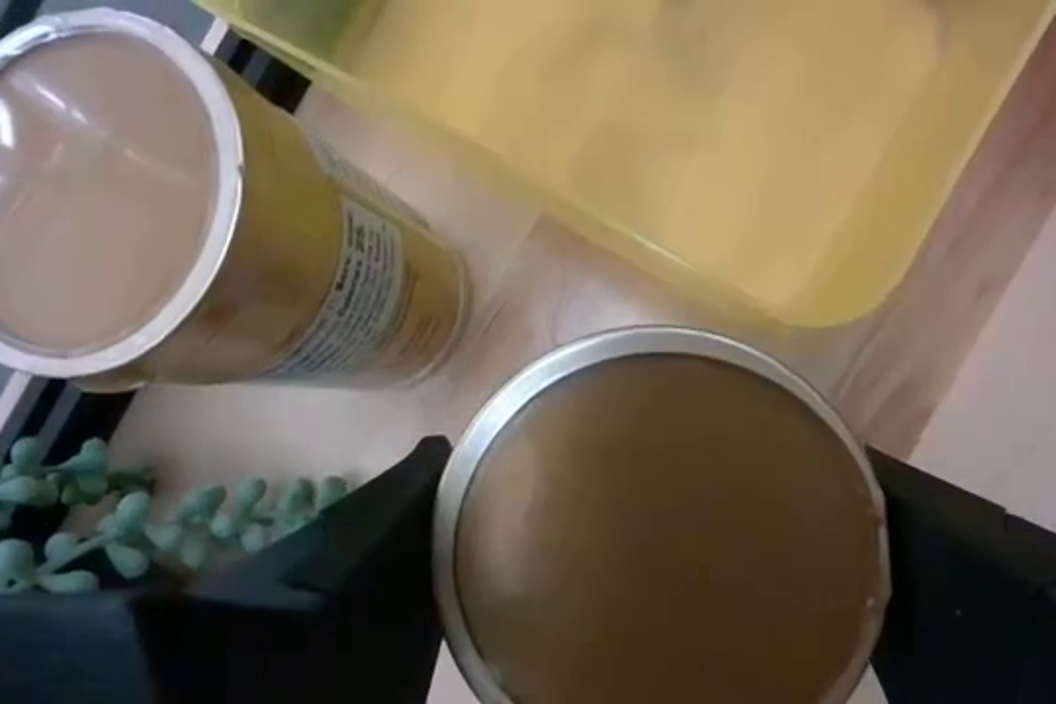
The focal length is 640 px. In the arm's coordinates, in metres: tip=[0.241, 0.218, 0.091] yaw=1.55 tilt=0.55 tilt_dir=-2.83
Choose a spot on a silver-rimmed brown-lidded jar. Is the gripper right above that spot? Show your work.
Silver-rimmed brown-lidded jar: pixel (660, 519)
Going straight down, the gripper lands at: (635, 469)
Offset right in the picture ≈ 0.006 m
Offset up in the picture ≈ -0.006 m
Picture right, in the arm's axes = (cos(yaw), sin(yaw)) = (cos(1.55), sin(1.55)) = (0.021, 1.000)
Picture up, in the arm's axes = (-sin(yaw), cos(yaw)) = (-1.000, 0.021)
Move = offset right * picture right + offset up * picture up = 0.006 * (0.021, 1.000) + (-0.006) * (-1.000, 0.021) = (0.006, 0.006) m
Goal = tip + move = (0.241, 0.218) + (0.006, 0.006) = (0.247, 0.224) m
Length of the move = sqrt(0.006^2 + 0.006^2) = 0.008 m
Lined up (within 0.02 m)? 0.008 < 0.02, so yes
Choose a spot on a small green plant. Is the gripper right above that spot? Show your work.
Small green plant: pixel (128, 519)
Going straight down, the gripper lands at: (635, 469)
Offset right in the picture ≈ -0.138 m
Offset up in the picture ≈ -0.013 m
Picture right, in the arm's axes = (cos(yaw), sin(yaw)) = (cos(1.55), sin(1.55)) = (0.021, 1.000)
Picture up, in the arm's axes = (-sin(yaw), cos(yaw)) = (-1.000, 0.021)
Move = offset right * picture right + offset up * picture up = -0.138 * (0.021, 1.000) + (-0.013) * (-1.000, 0.021) = (0.010, -0.138) m
Goal = tip + move = (0.241, 0.218) + (0.010, -0.138) = (0.251, 0.080) m
Length of the move = sqrt(0.010^2 + (-0.138)^2) = 0.138 m
Lined up (within 0.02 m)? 0.138 >= 0.02, so no
